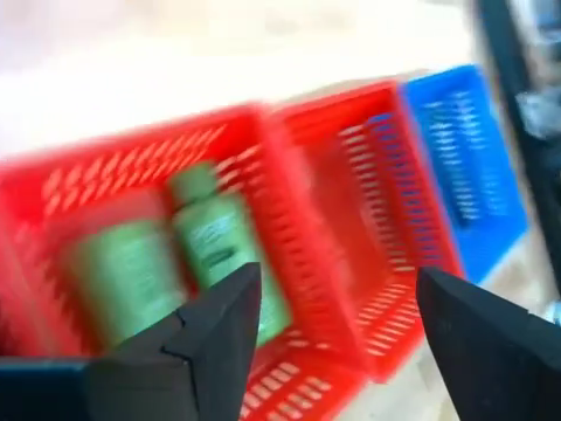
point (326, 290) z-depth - 20.5 cm
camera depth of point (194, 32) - 25.6 cm
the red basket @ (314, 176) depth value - 28.8 cm
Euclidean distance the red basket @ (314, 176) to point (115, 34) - 15.7 cm
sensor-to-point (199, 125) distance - 16.6 cm
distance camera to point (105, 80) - 21.9 cm
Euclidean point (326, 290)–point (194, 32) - 18.9 cm
